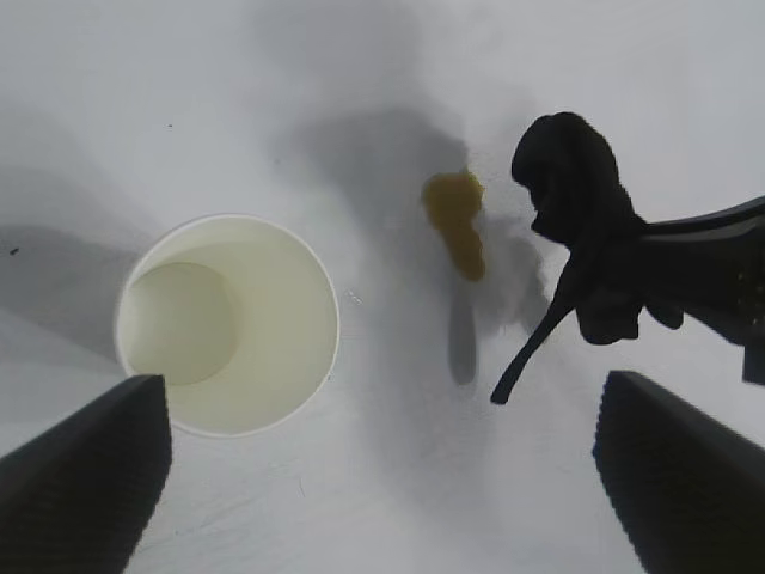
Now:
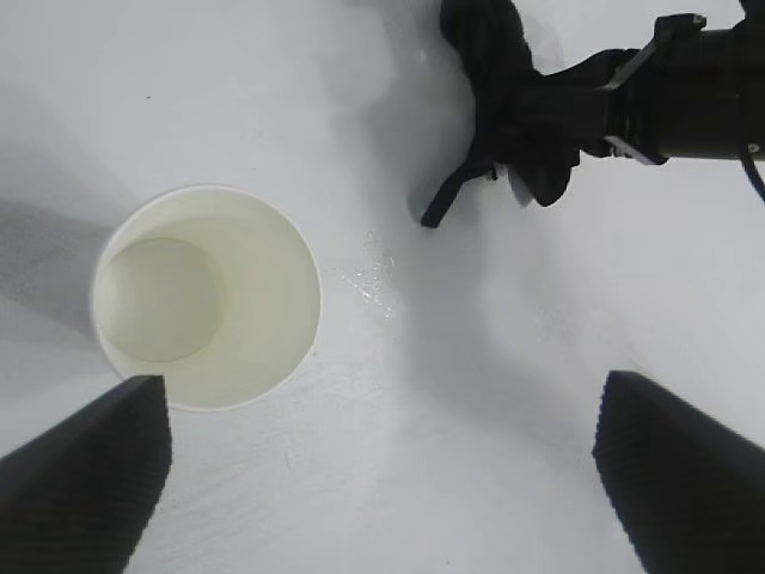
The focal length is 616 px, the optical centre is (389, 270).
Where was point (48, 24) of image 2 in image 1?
[80, 57]
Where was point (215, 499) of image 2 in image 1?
[228, 523]
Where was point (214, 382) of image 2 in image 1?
[230, 407]
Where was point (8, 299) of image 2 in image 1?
[33, 322]
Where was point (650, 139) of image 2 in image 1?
moved
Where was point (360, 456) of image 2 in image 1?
[373, 483]
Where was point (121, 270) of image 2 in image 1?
[142, 295]
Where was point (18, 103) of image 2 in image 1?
[49, 132]
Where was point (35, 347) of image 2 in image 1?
[57, 369]
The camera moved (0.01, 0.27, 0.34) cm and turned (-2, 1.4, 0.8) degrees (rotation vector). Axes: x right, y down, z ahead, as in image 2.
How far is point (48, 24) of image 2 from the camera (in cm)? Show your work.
Same point in image 1: (80, 57)
Lens distortion: small
With the camera's turn undone = (80, 57) rotated by (2, -1.4, -0.8) degrees = (54, 34)
Shift in y = 34 − 24 = 10 px
Pixels from centre = 34 − 270 = -236 px
Depth = (focal length × move down − pixels from centre × move ahead) / shift = (616 × 0.27 − (-236) × 0.34) / 10 = (166.32 − (-80.24)) / 10 = 246.56 / 10 = 24.7 cm
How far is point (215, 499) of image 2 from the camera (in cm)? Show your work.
Same point in image 1: (228, 523)
Lens distortion: small
With the camera's turn undone = (228, 523) rotated by (2, -1.4, -0.8) degrees = (218, 502)
Shift in x = 218 − 215 = 3 px, too small to triangulate
Depth ≈ 26.8 cm
